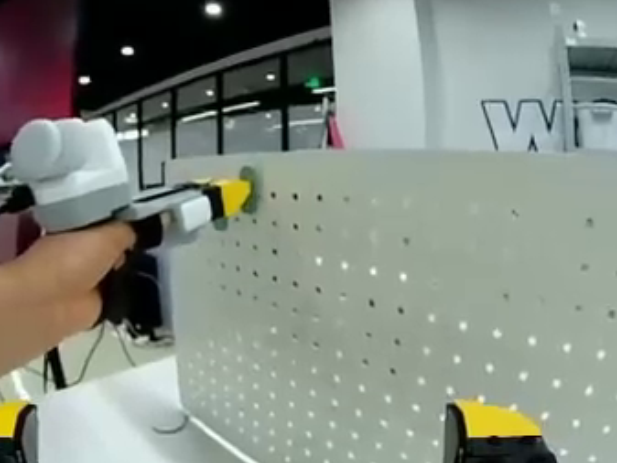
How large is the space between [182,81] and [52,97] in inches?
193.92

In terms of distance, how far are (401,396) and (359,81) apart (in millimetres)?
2658

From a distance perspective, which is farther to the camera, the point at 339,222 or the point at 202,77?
the point at 202,77

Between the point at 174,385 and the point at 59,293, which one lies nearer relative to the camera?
the point at 59,293

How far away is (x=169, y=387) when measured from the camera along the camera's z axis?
1.908 feet

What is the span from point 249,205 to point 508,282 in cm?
23.9

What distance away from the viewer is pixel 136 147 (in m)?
5.199

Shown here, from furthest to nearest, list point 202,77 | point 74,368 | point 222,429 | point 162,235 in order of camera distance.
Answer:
point 202,77
point 74,368
point 222,429
point 162,235

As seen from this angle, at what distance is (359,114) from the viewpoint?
105.43 inches

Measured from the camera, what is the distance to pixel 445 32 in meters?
2.411

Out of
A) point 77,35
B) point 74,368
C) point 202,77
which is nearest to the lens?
point 77,35

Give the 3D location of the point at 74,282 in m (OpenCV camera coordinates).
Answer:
(-0.144, 0.033, 0.208)

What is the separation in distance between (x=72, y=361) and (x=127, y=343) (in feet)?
1.359

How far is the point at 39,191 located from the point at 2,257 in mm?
724

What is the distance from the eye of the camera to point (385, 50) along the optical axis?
2463 millimetres

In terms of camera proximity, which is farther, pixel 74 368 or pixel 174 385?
pixel 74 368

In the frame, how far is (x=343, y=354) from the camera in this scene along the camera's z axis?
1.037 ft

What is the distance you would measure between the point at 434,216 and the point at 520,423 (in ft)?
0.599

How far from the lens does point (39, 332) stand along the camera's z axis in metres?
0.189

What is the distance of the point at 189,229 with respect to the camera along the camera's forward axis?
0.267 m

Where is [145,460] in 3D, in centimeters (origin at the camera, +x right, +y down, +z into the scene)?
(-19.4, 29.5, 39.8)

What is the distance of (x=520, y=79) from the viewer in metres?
2.161

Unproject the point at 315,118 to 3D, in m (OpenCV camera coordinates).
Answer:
(0.095, -1.141, 3.803)
